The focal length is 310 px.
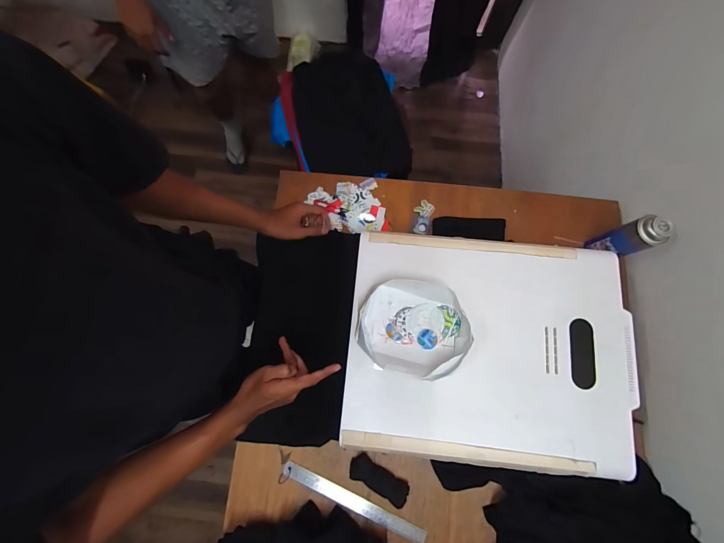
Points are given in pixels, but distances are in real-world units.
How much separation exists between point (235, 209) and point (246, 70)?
143.2 centimetres

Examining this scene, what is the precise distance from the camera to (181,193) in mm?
515

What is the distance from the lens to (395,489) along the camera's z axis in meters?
0.659

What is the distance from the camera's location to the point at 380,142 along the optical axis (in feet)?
3.481

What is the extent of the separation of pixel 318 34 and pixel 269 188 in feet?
3.273

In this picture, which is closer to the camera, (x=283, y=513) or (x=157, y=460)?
(x=157, y=460)

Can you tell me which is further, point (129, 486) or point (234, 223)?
point (234, 223)

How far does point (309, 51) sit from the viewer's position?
179.1 centimetres

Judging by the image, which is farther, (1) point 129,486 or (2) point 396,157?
(2) point 396,157

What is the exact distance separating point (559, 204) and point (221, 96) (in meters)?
1.683

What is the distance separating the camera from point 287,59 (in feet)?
5.849

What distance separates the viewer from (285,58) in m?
1.779

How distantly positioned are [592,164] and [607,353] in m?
1.357

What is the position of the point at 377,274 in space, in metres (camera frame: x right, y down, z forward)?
(0.031, 0.005, 0.607)

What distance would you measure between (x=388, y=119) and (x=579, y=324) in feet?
2.599

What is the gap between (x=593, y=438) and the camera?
0.535 metres

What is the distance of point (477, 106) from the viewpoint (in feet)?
5.995

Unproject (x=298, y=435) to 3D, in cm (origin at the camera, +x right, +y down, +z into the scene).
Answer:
(-13.3, 34.4, 65.4)

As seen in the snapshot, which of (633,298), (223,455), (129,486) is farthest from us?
(223,455)

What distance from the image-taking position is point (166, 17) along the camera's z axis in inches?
35.58

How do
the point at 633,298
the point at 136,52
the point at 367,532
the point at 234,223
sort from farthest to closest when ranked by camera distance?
the point at 136,52 > the point at 633,298 > the point at 367,532 > the point at 234,223

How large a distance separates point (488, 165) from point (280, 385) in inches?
67.55

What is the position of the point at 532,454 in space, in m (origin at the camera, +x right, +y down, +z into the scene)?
(0.289, 0.311, 0.529)
